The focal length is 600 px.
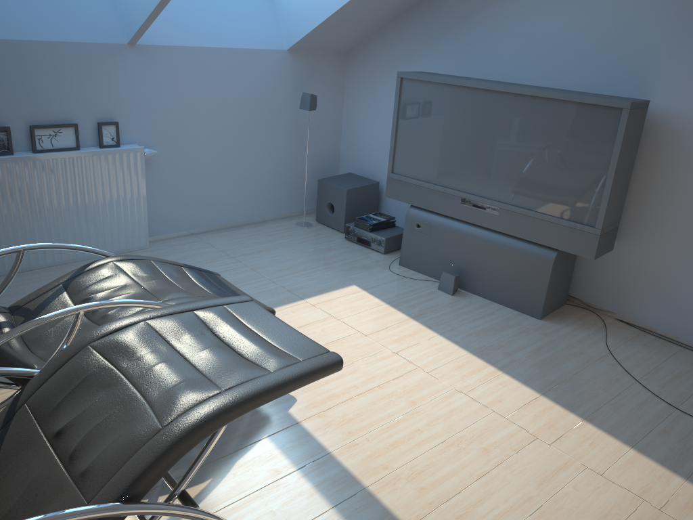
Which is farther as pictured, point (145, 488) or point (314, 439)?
point (314, 439)

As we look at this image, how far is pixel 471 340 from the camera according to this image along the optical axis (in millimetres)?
3663

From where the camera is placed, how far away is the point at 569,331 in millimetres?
3868

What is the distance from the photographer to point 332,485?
2428 mm

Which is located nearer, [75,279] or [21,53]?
[75,279]

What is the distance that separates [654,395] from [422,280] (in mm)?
1756

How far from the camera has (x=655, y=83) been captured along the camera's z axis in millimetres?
3623

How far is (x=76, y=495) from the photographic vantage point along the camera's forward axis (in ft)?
5.30

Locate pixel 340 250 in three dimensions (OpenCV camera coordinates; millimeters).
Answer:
(-48, -81, 4972)

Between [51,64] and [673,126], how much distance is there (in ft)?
13.0

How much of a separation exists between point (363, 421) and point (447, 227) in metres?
1.94

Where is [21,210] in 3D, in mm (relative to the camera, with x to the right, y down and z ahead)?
(-2164, -327, 3995)

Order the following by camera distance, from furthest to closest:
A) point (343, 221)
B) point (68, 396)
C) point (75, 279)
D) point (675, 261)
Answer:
1. point (343, 221)
2. point (675, 261)
3. point (75, 279)
4. point (68, 396)

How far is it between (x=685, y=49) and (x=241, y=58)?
3155 millimetres

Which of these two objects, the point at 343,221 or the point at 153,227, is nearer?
the point at 153,227

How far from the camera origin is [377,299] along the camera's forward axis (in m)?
4.11

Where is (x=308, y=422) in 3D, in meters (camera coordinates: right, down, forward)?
(-0.18, 0.76, 2.79)

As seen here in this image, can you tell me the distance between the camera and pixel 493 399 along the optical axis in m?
3.08

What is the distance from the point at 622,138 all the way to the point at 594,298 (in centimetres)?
123

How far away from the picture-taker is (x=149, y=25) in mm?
4035

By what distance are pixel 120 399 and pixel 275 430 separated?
1.03 meters

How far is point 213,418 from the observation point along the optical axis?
1.66m

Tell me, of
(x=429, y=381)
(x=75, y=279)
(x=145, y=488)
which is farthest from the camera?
(x=429, y=381)
